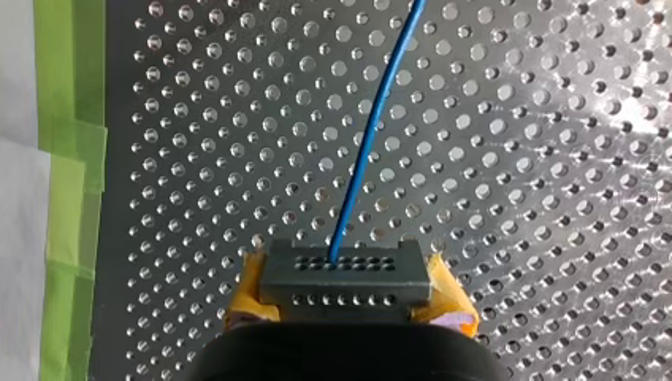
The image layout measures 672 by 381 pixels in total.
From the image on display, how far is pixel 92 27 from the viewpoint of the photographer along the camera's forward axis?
0.309 meters

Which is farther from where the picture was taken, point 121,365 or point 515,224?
point 121,365

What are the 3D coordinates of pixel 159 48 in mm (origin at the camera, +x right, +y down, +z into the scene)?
(-114, -99, 306)

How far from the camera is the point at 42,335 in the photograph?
1.229ft

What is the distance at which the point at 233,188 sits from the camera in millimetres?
321

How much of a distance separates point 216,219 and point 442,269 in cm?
23.4

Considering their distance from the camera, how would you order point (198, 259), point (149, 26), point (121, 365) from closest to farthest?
point (149, 26)
point (198, 259)
point (121, 365)

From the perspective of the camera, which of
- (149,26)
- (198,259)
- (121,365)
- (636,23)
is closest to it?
(636,23)

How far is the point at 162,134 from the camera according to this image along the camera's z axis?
0.320m

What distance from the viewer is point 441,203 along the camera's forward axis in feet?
0.996

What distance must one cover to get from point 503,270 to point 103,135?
281mm

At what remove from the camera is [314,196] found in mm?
315

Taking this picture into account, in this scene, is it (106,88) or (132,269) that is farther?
(132,269)

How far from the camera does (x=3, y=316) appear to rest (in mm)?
379

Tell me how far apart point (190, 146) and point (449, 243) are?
0.182m

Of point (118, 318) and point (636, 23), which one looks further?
point (118, 318)

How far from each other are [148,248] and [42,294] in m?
0.100

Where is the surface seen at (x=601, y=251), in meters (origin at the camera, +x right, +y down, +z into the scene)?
(0.163, 0.029, 0.296)

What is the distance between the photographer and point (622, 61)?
0.269 meters

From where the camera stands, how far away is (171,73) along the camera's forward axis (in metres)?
0.309

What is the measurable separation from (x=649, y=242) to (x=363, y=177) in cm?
17.7

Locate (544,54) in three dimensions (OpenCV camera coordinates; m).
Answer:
(0.118, -0.085, 0.274)

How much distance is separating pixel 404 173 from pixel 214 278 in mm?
154
